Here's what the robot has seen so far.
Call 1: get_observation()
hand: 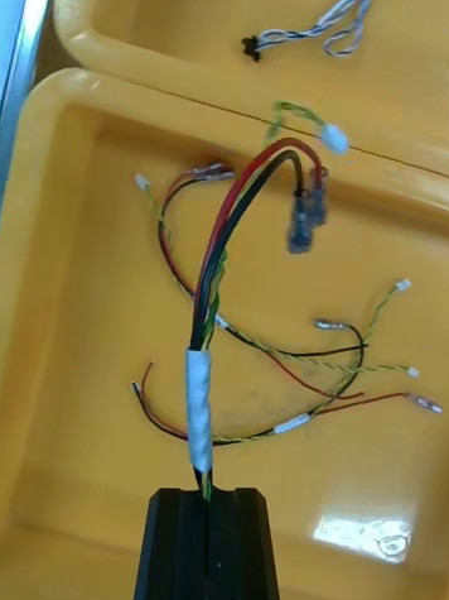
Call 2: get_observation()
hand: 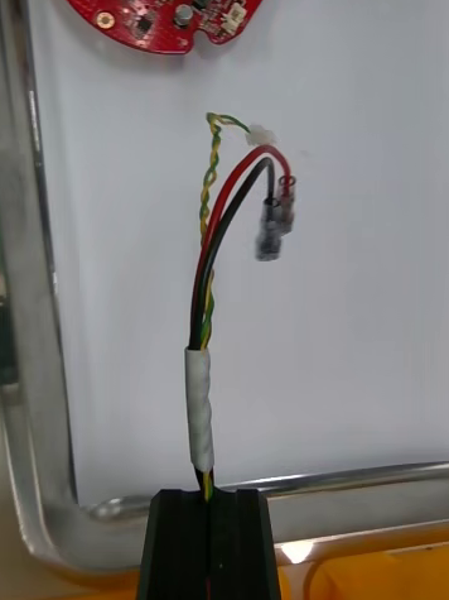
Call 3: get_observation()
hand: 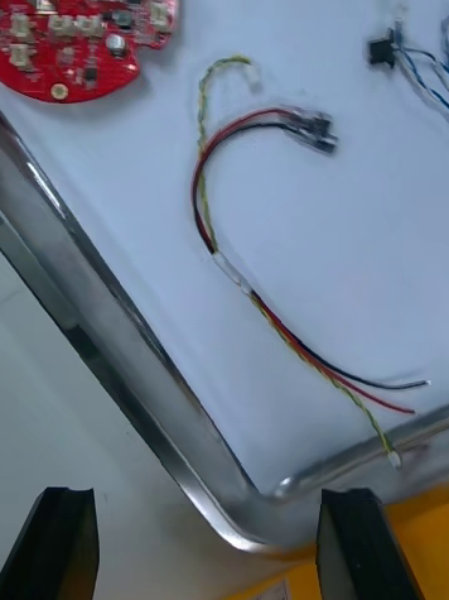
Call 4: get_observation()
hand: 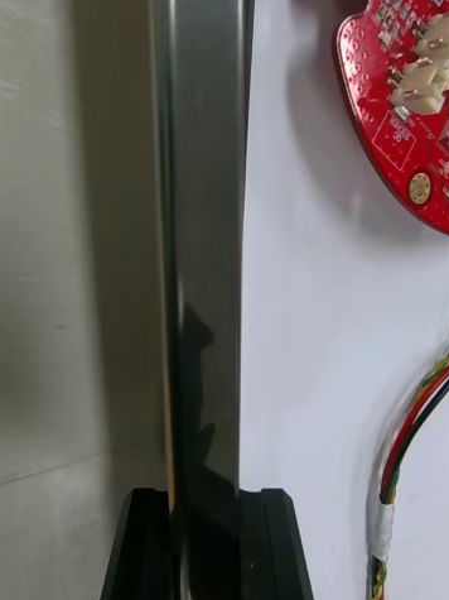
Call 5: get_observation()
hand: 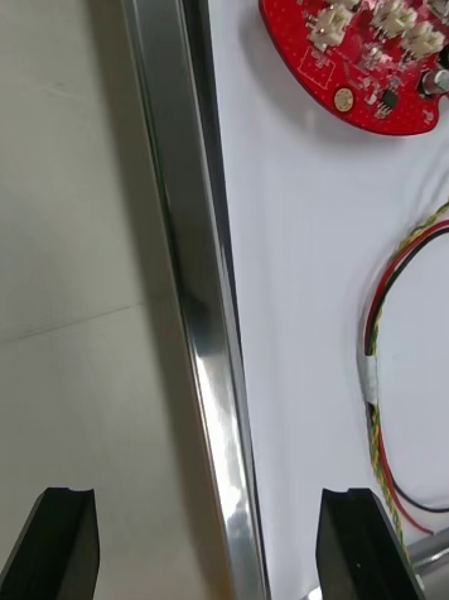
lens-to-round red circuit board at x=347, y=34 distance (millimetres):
141
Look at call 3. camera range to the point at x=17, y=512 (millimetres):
294
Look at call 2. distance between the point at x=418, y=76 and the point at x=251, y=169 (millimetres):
85
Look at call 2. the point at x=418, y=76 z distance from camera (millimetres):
215
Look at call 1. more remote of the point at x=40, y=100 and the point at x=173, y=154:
point at x=173, y=154
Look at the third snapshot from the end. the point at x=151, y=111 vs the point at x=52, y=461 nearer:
point at x=151, y=111
